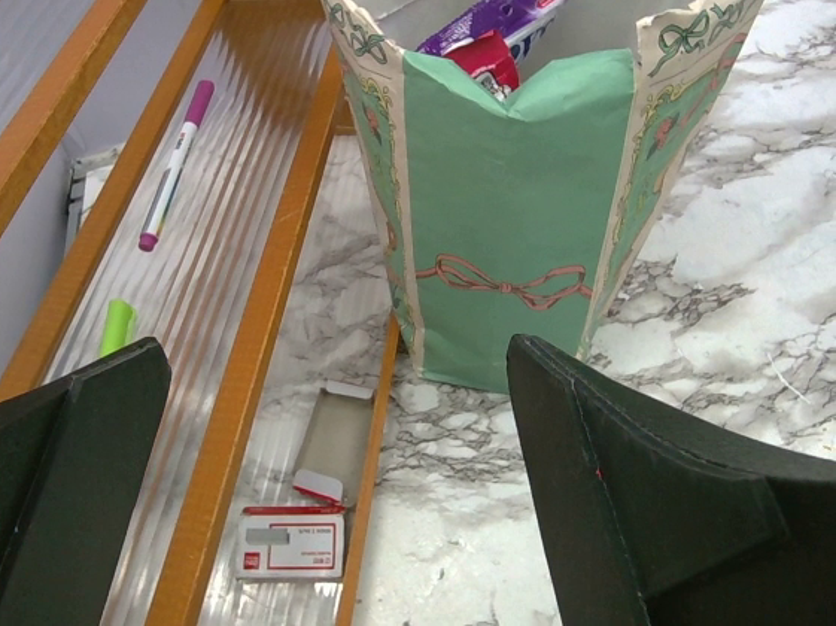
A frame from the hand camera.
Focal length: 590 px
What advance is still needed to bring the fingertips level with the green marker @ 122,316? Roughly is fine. 0.10 m
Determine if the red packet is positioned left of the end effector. No
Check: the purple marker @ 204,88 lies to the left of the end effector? Yes
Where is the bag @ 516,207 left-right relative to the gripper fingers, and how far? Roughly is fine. Right 0.08 m
